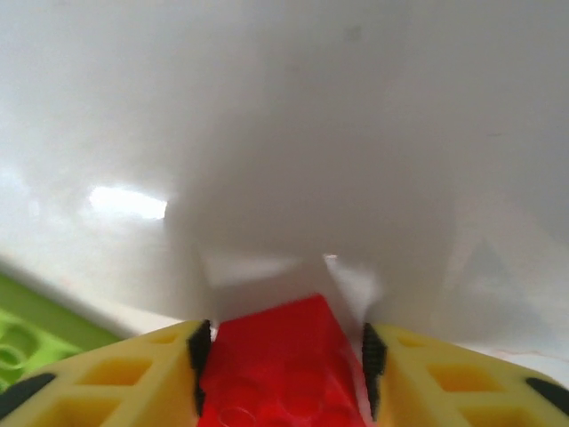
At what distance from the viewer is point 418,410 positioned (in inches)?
2.39

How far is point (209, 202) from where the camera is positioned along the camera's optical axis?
8.0cm

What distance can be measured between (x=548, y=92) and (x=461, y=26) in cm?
2.1

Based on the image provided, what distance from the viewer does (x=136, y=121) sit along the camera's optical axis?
2.85 inches

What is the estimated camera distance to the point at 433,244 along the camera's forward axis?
80mm

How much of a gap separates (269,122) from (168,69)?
0.071 ft

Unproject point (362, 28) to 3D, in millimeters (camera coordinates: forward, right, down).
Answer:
(61, 14, -32)

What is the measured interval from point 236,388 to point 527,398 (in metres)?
0.056

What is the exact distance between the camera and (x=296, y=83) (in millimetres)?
66

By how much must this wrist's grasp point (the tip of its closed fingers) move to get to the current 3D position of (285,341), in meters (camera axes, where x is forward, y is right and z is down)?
(-0.013, -0.001, -0.004)

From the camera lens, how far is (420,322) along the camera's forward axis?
92 mm

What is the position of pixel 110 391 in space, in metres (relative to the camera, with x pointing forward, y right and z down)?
(0.058, -0.029, 0.030)

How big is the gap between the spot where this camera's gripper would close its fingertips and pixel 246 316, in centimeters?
1.3

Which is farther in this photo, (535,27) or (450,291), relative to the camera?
(450,291)

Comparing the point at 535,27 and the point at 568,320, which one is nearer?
the point at 535,27

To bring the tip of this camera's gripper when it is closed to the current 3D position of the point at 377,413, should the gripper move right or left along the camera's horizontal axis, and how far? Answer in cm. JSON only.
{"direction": "right", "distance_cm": 2.2}

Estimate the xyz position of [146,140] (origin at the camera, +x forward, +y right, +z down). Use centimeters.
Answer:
(7.4, -2.9, -1.5)

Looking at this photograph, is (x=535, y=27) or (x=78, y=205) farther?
(x=78, y=205)

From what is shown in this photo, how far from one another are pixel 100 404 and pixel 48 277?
5.3cm

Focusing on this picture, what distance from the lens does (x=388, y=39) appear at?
6.1cm

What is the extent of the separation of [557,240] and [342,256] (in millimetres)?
47

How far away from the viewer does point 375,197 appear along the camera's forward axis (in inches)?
2.98

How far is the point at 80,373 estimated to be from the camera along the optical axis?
0.064m

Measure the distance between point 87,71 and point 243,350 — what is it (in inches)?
2.72
